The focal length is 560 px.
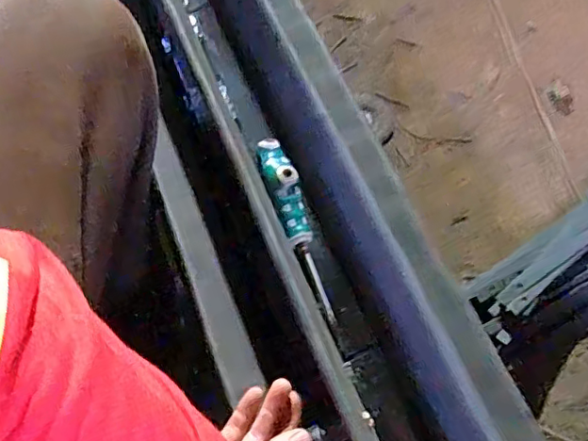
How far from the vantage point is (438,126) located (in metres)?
0.848

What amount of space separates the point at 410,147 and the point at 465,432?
495 mm

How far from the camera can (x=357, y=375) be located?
44.0 centimetres

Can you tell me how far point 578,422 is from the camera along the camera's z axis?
659 millimetres

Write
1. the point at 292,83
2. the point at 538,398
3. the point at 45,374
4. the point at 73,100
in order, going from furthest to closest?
the point at 538,398
the point at 292,83
the point at 73,100
the point at 45,374

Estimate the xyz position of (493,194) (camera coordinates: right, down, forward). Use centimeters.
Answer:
(28.4, -3.7, 79.9)

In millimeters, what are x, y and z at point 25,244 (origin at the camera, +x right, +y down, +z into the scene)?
(-118, 11, 247)

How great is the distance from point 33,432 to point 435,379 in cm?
31.0

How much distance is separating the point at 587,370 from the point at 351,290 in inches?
15.84

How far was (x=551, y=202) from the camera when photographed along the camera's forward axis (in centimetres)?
78.5

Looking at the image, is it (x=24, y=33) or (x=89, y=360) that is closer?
(x=89, y=360)

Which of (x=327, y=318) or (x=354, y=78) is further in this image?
(x=354, y=78)

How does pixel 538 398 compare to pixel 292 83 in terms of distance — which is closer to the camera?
pixel 292 83

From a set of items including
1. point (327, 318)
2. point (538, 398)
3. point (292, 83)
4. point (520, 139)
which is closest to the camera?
point (327, 318)

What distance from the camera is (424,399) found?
0.433 m

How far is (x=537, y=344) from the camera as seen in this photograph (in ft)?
2.277

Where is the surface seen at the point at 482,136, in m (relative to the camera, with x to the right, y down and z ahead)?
(0.284, -0.127, 0.842)

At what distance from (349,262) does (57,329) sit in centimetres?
28.4

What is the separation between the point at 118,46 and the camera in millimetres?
413

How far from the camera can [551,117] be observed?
0.857m

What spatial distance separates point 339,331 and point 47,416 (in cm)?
27.6

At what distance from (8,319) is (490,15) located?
922mm

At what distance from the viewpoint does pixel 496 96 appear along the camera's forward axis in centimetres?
86.5
